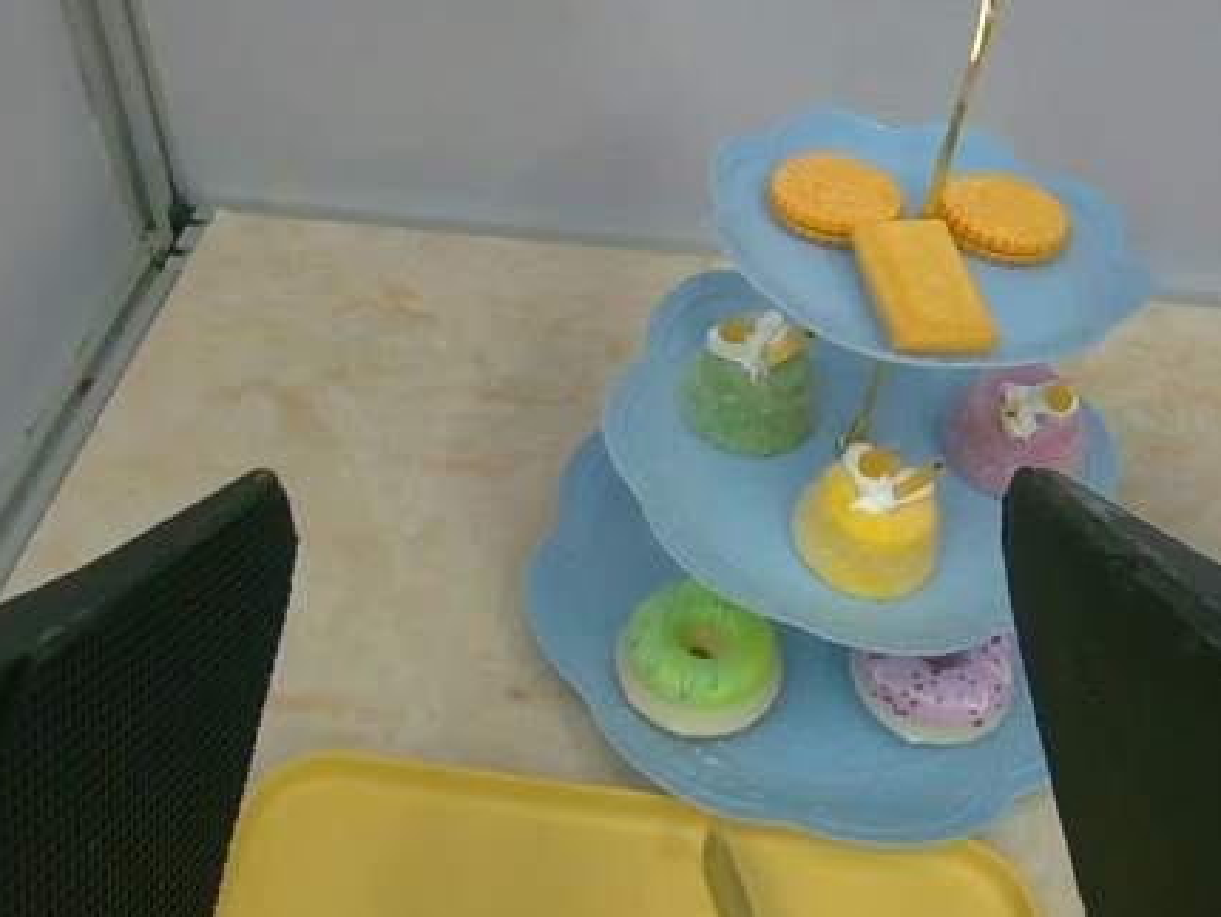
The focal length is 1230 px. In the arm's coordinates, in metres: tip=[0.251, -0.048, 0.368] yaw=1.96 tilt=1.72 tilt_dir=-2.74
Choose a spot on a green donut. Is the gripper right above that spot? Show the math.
Green donut: pixel (699, 645)
Where the gripper would land: below the image
Error right in the image ≈ 0.040 m
Error up in the image ≈ 0.203 m
Image right, in the arm's axes = (cos(yaw), sin(yaw)) = (cos(1.96), sin(1.96)) = (-0.379, 0.925)
Image up, in the arm's axes = (-sin(yaw), cos(yaw)) = (-0.925, -0.379)
Move = error right × image right + error up × image up = 0.040 × (-0.379, 0.925) + 0.203 × (-0.925, -0.379) = (-0.203, -0.040) m
Goal = tip + move = (0.251, -0.048) + (-0.203, -0.040) = (0.048, -0.088) m
Length of the move = √((-0.203)² + (-0.040)²) = 0.207 m
Lined up (within 0.02 m)? 0.207 ≥ 0.02, so no
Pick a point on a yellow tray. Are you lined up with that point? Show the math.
Yellow tray: pixel (515, 878)
Where the gripper would land: below the image
Error right in the image ≈ -0.030 m
Error up in the image ≈ 0.115 m
Image right, in the arm's axes = (cos(yaw), sin(yaw)) = (cos(1.96), sin(1.96)) = (-0.379, 0.925)
Image up, in the arm's axes = (-sin(yaw), cos(yaw)) = (-0.925, -0.379)
Move = error right × image right + error up × image up = -0.030 × (-0.379, 0.925) + 0.115 × (-0.925, -0.379) = (-0.095, -0.071) m
Goal = tip + move = (0.251, -0.048) + (-0.095, -0.071) = (0.156, -0.119) m
Length of the move = √((-0.095)² + (-0.071)²) = 0.119 m
Lined up (within 0.02 m)? 0.119 ≥ 0.02, so no
